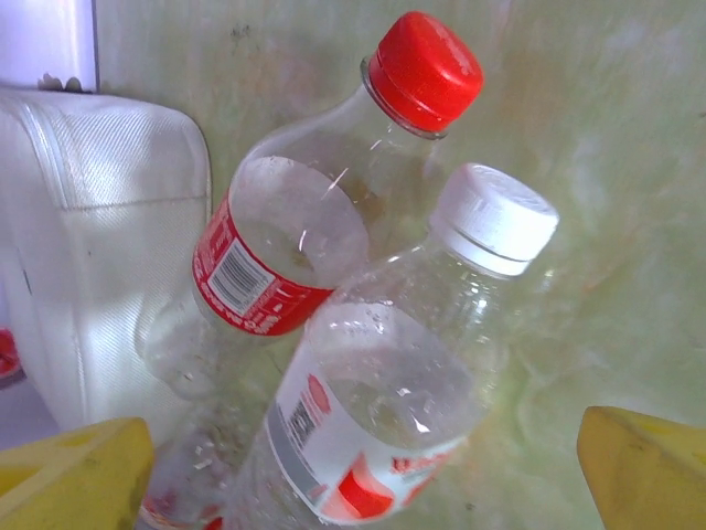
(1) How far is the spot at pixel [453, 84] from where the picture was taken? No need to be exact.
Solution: 4 inches
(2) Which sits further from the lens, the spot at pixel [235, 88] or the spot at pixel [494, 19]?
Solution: The spot at pixel [235, 88]
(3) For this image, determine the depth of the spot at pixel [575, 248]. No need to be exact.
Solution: 5 inches
